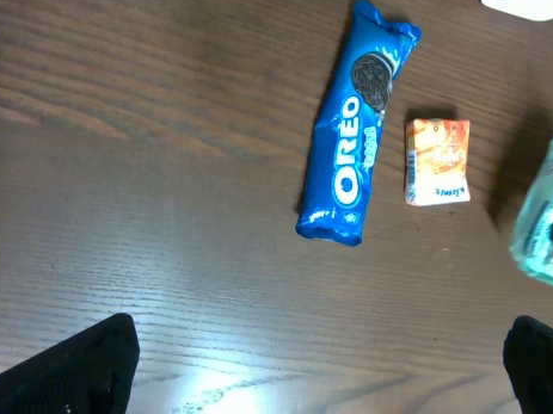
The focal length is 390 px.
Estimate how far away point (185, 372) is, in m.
0.318
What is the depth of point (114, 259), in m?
0.295
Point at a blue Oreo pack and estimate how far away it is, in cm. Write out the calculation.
Position in the image: (381, 43)
Endpoints: (322, 238), (385, 20)
Apparent size = √((385 − 322)² + (238 − 20)²) = 227 px
Physical size ≈ 18.7 cm
Depth = focal length × physical size / apparent size = 390 × 18.7 / 227 = 32.1 cm
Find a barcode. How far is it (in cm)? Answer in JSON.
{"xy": [410, 153], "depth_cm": 33.8}
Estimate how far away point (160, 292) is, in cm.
30.7
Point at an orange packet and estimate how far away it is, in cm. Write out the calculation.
Position in the image: (437, 137)
Endpoints: (437, 119), (437, 203)
Apparent size = 203 − 119 = 84 px
Physical size ≈ 7.2 cm
Depth = focal length × physical size / apparent size = 390 × 7.2 / 84 = 33.4 cm
